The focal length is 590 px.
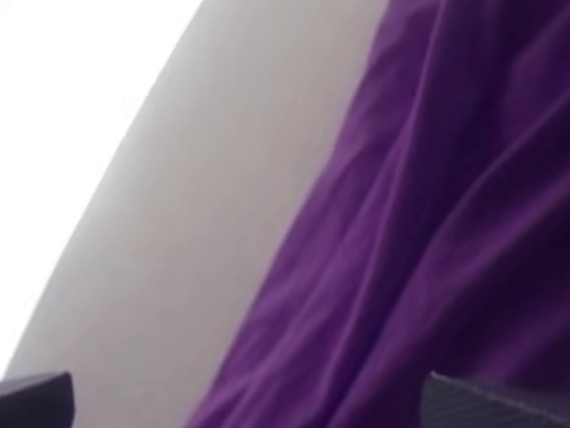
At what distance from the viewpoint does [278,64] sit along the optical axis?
0.40 metres

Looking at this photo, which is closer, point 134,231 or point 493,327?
point 493,327

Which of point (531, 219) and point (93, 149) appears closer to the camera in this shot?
point (531, 219)

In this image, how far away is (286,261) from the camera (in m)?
0.28

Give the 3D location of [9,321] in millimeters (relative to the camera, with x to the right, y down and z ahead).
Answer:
(-277, 107, 544)

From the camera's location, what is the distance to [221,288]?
32.4 centimetres

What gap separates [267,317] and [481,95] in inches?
5.45

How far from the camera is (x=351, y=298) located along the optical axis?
221 millimetres

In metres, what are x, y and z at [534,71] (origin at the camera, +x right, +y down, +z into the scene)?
(0.107, -0.061, 0.231)

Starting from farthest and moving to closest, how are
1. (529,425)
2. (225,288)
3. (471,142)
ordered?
(225,288) → (471,142) → (529,425)

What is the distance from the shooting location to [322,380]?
20.4 centimetres

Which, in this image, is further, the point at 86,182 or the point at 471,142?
the point at 86,182

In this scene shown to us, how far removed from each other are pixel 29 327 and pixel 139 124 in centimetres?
19.7

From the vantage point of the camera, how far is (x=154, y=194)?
42.0 cm

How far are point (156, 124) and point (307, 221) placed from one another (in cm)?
23.5

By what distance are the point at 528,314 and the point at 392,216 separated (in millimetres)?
63

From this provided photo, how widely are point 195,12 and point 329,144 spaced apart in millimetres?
287

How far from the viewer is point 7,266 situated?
1.781ft

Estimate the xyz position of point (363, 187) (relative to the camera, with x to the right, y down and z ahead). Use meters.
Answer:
(0.036, -0.012, 0.267)

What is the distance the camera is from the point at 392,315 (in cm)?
20.2

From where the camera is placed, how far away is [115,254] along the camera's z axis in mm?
414

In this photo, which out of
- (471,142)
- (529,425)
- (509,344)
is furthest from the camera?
(471,142)

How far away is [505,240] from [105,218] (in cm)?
34.0
